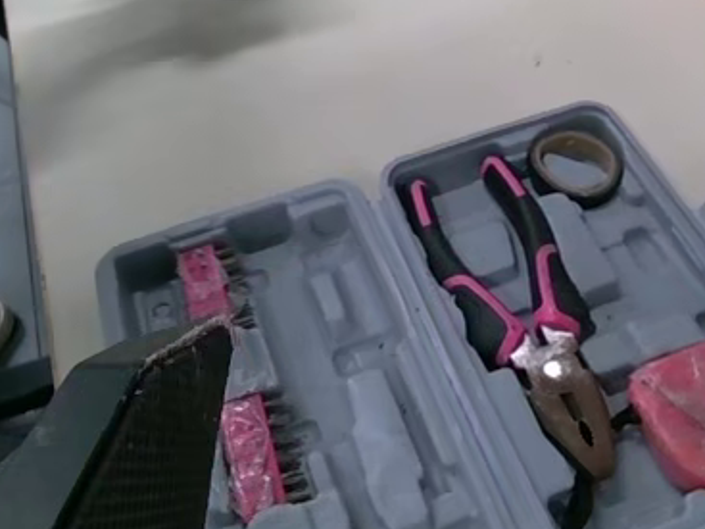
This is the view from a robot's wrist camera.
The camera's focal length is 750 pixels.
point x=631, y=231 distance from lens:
328 mm
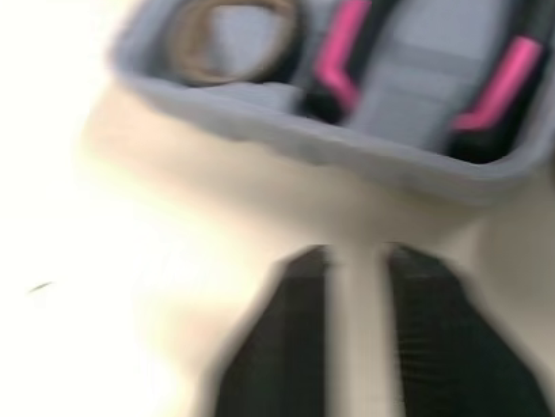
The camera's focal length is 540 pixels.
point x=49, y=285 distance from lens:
163 mm
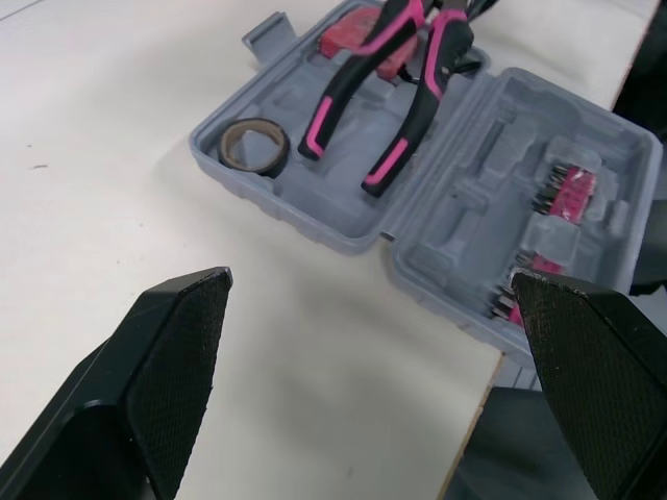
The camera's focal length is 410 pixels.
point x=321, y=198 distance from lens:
236 mm
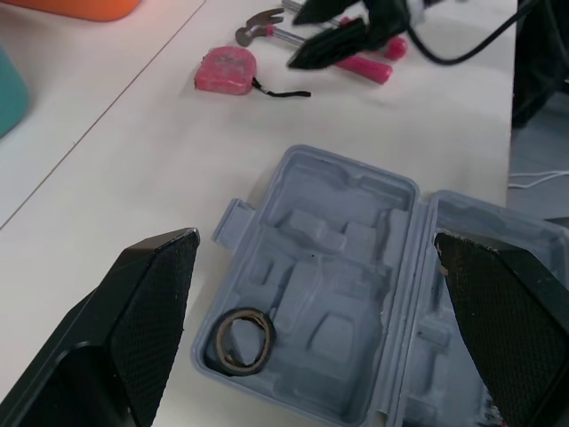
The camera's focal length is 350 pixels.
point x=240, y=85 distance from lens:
363 mm
